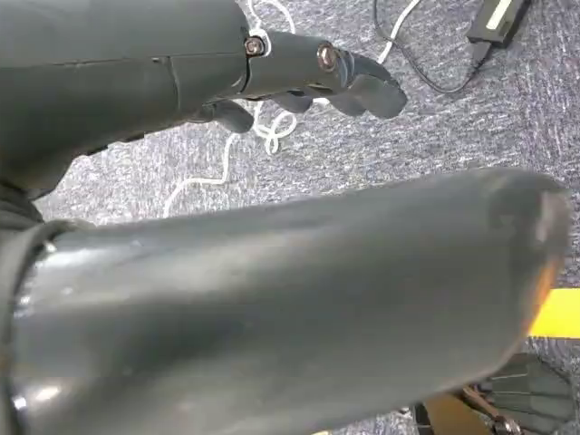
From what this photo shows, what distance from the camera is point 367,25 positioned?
0.679 m

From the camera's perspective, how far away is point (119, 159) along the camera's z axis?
1.083 meters

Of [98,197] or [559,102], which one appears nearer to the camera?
[559,102]

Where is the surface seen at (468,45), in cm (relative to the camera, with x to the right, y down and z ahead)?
(26.6, -25.5, 57.4)

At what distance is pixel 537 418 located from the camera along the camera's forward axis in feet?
1.497

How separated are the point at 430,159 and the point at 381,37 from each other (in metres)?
0.236

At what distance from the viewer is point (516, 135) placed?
1.709 ft

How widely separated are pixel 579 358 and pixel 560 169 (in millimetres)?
228

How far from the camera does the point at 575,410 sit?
44.3 cm

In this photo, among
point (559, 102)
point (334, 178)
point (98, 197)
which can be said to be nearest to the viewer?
point (559, 102)

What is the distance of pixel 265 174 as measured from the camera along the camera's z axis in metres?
0.777

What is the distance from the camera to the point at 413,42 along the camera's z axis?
2.055 feet

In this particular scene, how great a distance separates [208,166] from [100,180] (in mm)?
439

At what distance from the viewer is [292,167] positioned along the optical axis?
74.3 cm

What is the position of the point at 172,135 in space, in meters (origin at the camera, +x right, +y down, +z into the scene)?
(-0.291, -0.203, 0.963)

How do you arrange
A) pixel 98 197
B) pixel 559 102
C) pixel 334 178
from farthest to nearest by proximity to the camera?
pixel 98 197
pixel 334 178
pixel 559 102

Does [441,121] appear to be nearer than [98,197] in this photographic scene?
Yes

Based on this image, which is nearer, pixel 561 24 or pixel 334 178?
pixel 561 24

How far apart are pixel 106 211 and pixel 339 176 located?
711 mm

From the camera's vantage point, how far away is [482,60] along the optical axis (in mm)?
558

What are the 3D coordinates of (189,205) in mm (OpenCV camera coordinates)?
(-230, -28, 892)

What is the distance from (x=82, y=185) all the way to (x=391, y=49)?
958mm

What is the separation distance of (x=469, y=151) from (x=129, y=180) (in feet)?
2.766
